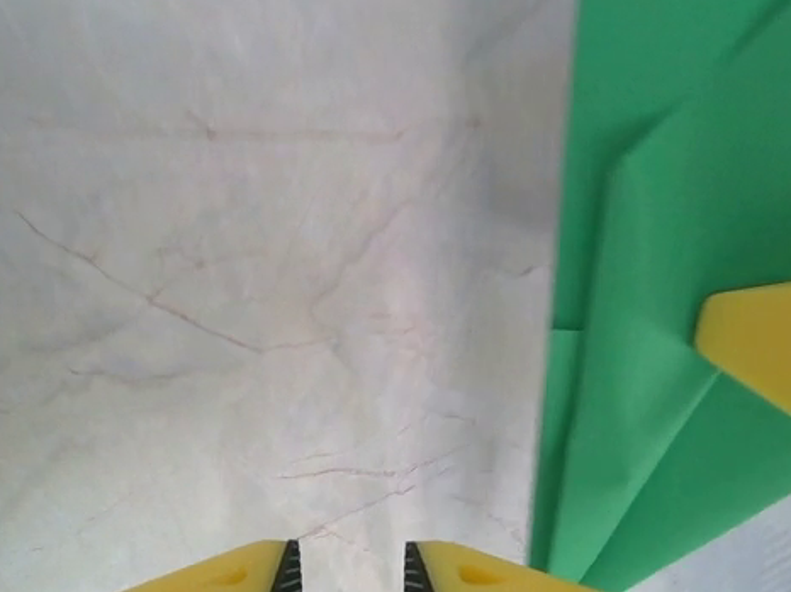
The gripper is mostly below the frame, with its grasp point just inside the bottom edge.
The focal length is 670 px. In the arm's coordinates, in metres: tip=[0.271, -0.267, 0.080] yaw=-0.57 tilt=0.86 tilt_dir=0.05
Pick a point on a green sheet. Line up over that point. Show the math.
Green sheet: at (757, 185)
Spot straight below the gripper: (140, 492)
Error right in the image ≈ 0.111 m
Error up in the image ≈ 0.066 m
Image right, in the arm's axes = (cos(yaw), sin(yaw)) = (cos(-0.57), sin(-0.57)) = (0.842, -0.540)
Image up, in the arm's axes = (-sin(yaw), cos(yaw)) = (0.540, 0.842)
Move = error right × image right + error up × image up = 0.111 × (0.842, -0.540) + 0.066 × (0.540, 0.842) = (0.129, -0.004) m
Goal = tip + move = (0.271, -0.267) + (0.129, -0.004) = (0.400, -0.271) m
Distance to move = √(0.129² + (-0.004)²) = 0.129 m
Lined up to begin with (within 0.02 m)? 0.129 ≥ 0.02, so no
